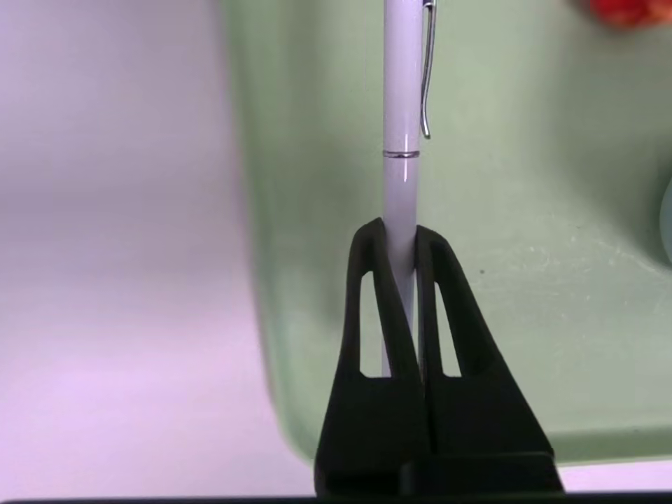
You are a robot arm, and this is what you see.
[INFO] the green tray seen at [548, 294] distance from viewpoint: 18 centimetres
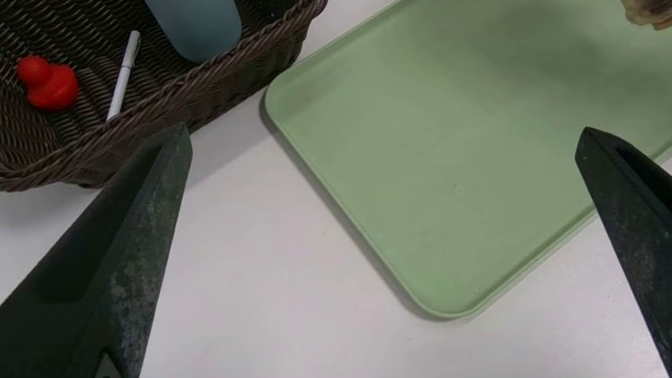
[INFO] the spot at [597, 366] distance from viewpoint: 36 centimetres
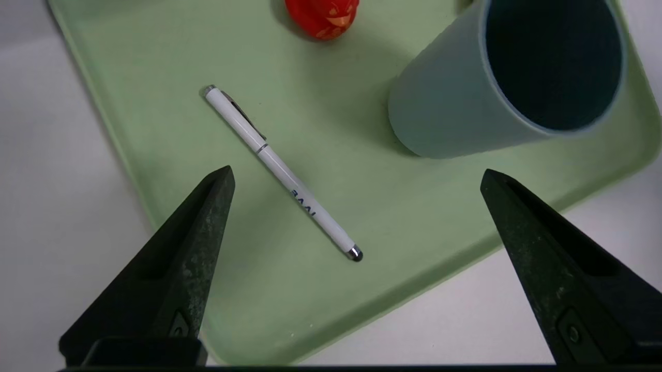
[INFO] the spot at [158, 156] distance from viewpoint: 19 centimetres
